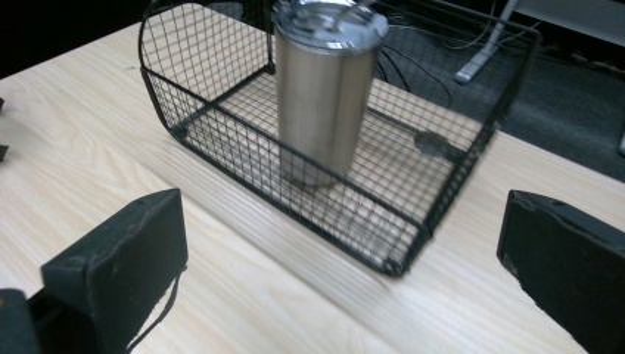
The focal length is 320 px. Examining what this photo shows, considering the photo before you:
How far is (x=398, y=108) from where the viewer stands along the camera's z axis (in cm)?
45.6

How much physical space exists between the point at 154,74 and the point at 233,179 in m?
0.135

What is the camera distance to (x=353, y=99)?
0.957ft

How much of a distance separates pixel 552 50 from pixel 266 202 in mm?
2170

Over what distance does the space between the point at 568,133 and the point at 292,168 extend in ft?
5.056

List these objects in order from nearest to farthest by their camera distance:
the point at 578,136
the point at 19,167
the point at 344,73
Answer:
the point at 344,73 → the point at 19,167 → the point at 578,136

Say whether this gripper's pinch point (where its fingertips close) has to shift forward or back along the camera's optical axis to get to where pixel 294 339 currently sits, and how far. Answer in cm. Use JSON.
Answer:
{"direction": "forward", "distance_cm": 15.3}

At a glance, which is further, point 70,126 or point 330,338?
point 70,126

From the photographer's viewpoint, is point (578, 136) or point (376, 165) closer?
point (376, 165)

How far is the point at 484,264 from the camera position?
316 mm

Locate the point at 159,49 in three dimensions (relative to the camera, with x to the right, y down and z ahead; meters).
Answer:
(-0.250, -0.210, 0.525)

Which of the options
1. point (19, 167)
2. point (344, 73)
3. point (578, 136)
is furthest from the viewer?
point (578, 136)

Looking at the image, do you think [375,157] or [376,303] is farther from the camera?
[375,157]

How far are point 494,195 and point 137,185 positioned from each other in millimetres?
407

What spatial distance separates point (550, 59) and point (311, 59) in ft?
6.737

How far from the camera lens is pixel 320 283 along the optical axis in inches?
11.67

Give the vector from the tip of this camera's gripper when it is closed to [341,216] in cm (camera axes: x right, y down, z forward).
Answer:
(2.2, 3.5, 22.8)

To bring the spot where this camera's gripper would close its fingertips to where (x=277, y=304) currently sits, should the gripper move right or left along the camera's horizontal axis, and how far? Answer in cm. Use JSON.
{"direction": "left", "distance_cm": 3.9}

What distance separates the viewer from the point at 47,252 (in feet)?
0.990

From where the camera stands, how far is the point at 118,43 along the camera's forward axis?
1.730 ft

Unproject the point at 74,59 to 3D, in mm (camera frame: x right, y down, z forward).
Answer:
(-370, -182, 496)

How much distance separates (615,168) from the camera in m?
1.256

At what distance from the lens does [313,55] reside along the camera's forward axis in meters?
0.257

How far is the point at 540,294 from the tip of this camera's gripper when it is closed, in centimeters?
6.2

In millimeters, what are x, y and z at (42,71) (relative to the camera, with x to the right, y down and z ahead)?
(-403, -157, 474)

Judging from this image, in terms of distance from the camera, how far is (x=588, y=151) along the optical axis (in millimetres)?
1312

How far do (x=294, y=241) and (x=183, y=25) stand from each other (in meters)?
0.480
